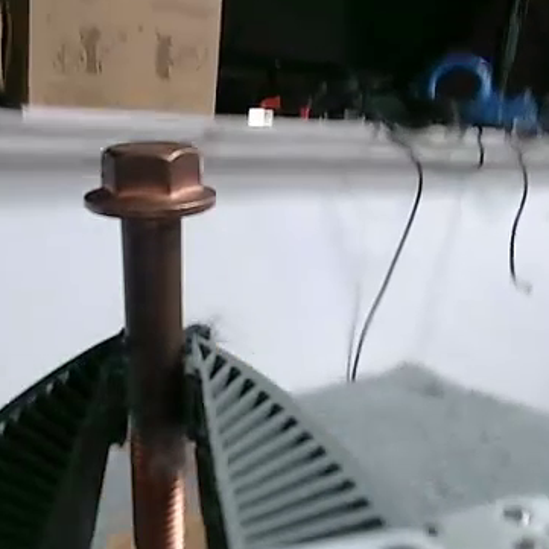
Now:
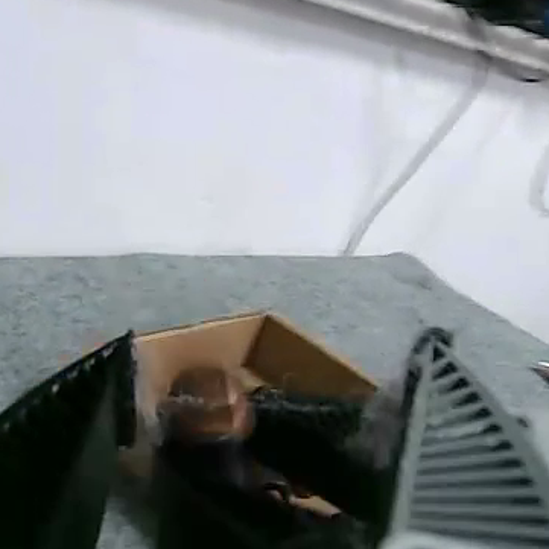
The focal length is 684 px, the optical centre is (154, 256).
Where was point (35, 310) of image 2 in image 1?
hidden
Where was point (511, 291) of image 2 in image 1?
[529, 368]
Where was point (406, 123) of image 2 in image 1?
[369, 237]
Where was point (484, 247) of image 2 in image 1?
[486, 332]
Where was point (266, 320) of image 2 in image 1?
hidden
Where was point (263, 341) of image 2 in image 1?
hidden
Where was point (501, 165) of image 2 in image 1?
[472, 252]
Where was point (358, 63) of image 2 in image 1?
[305, 196]
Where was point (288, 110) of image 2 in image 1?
[253, 253]
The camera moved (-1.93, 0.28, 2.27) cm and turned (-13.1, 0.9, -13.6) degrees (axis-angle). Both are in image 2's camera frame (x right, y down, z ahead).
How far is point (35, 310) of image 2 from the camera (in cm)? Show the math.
In image 1: hidden, so can't triangulate
Depth by eye ≈ 45.9 cm
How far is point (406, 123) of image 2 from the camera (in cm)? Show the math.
In image 1: (369, 237)
Lens distortion: small
Corrected for the turn = (369, 237) rotated by (13.1, -0.9, 13.6) degrees = (380, 131)
Disparity in x = 380 - 406 = -26 px
Pixels from centre = 380 - 154 = 226 px
Depth = (focal length * move right - pixels from centre * move ahead) / disparity = (684 * (-1.93) - 226 * 2.27) / (-26) = (-1320.12 - 513.02) / (-26) = -1833.14 / (-26) = 70.5 cm
